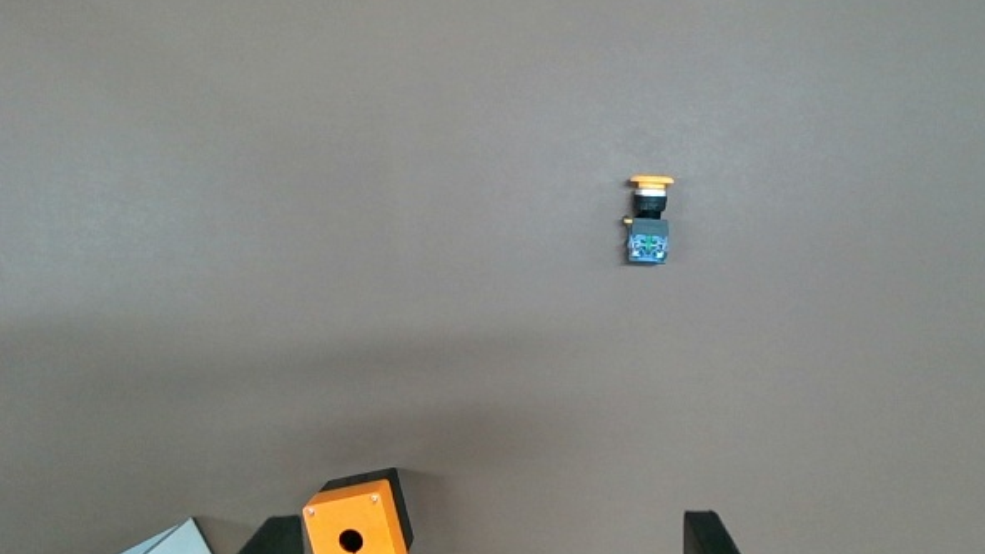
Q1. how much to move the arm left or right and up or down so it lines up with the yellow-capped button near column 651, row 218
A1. right 11.7 cm, up 7.5 cm

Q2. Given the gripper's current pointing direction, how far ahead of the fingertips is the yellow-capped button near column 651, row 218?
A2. 41.8 cm

